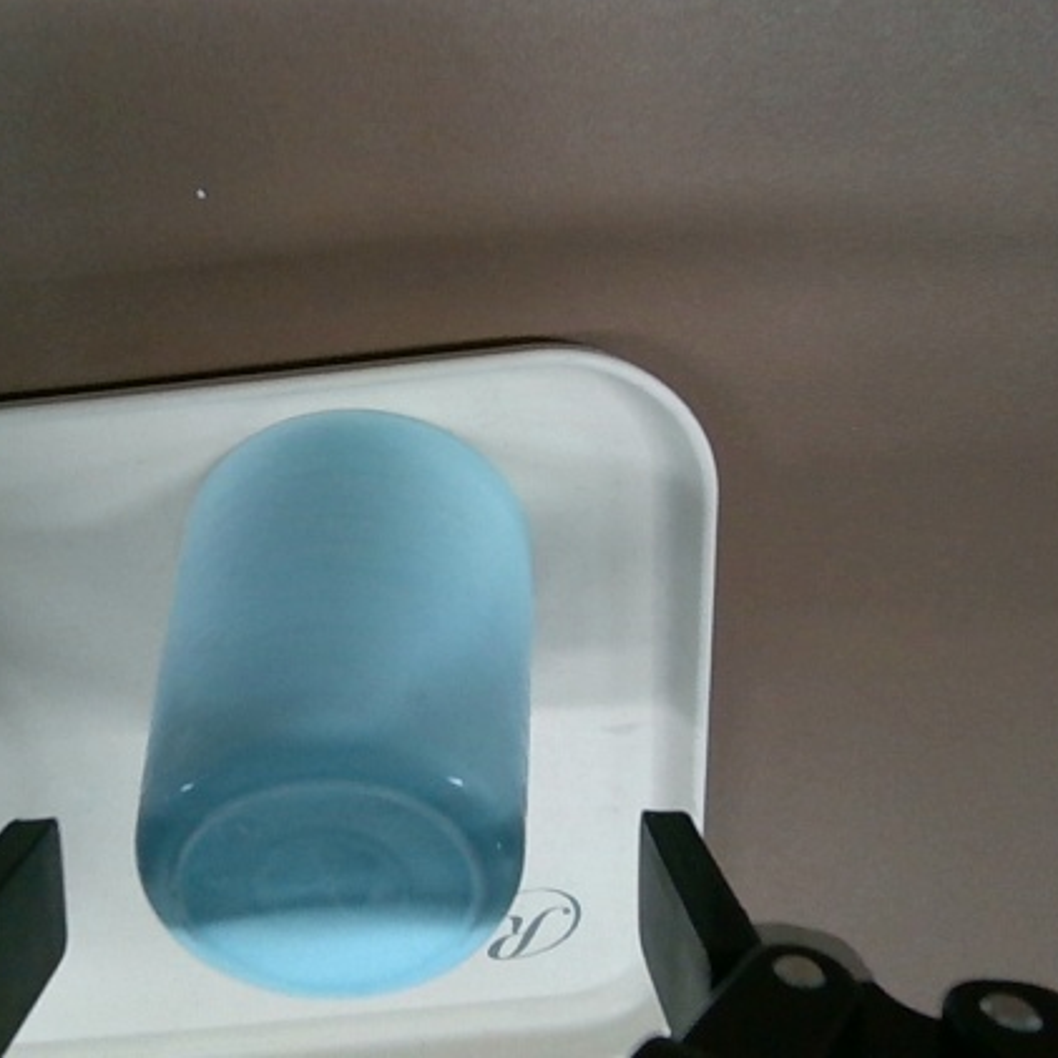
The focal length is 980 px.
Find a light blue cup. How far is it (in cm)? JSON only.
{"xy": [335, 787], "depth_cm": 12.8}
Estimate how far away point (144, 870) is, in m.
0.136
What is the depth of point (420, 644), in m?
0.148
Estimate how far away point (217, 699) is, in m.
0.139
